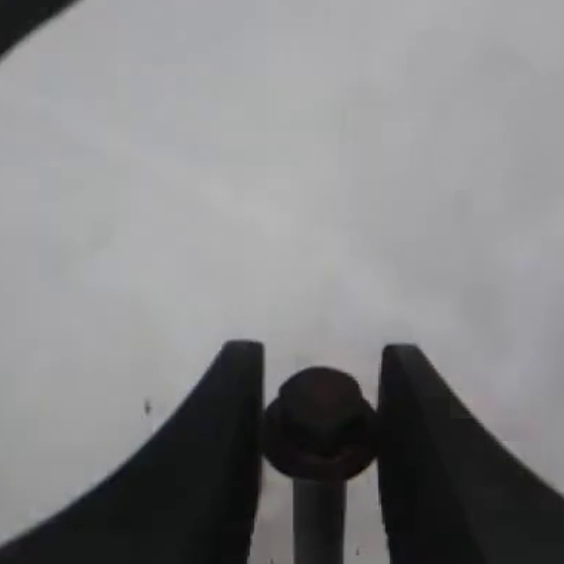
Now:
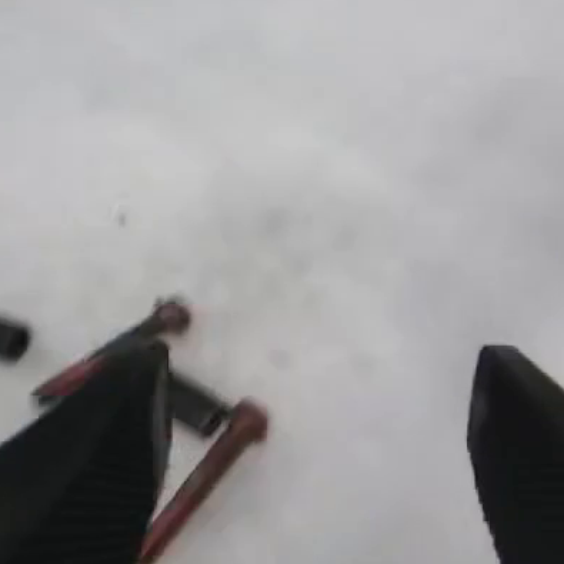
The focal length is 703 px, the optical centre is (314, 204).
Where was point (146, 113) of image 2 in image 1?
[142, 233]
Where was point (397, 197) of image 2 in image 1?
[417, 295]
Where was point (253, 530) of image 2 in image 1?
out of view
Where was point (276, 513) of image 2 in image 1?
out of view
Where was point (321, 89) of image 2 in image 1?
[320, 163]
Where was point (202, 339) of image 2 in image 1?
hidden
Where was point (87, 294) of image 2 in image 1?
hidden
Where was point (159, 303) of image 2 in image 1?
hidden
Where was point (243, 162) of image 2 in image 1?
[251, 278]
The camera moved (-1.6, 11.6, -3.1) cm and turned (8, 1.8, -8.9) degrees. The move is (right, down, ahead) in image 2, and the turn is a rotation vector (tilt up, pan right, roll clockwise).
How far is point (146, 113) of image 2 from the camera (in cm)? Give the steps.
Match in image 1: (142, 233)
Lens distortion: small
Corrected for the turn = (142, 233) rotated by (-8, -1.8, 8.9) degrees = (106, 303)
Shift in y = 303 - 113 = 190 px
Pixels from centre = 303 - 204 = 99 px
Depth = (focal length · move down - pixels from centre · move ahead) / shift = (703 · 11.6 - 99 · (-3.1)) / 190 = (8154.8 - (-306.9)) / 190 = 8461.7 / 190 = 44.5 cm
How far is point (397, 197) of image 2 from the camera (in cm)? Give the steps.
Match in image 1: (417, 295)
Lens distortion: small
Corrected for the turn = (417, 295) rotated by (-8, -1.8, 8.9) degrees = (374, 410)
Shift in y = 410 - 197 = 213 px
Pixels from centre = 410 - 204 = 206 px
Depth = (focal length · move down - pixels from centre · move ahead) / shift = (703 · 11.6 - 206 · (-3.1)) / 213 = (8154.8 - (-638.6)) / 213 = 8793.4 / 213 = 41.3 cm
